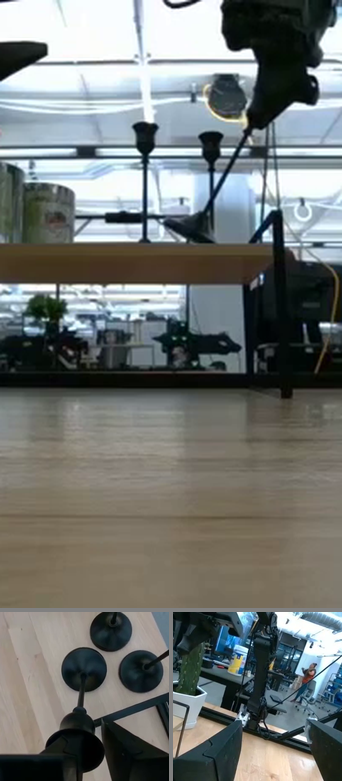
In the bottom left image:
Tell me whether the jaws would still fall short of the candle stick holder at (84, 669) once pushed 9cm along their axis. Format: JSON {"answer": true}
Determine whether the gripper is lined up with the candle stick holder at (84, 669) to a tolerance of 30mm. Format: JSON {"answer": true}
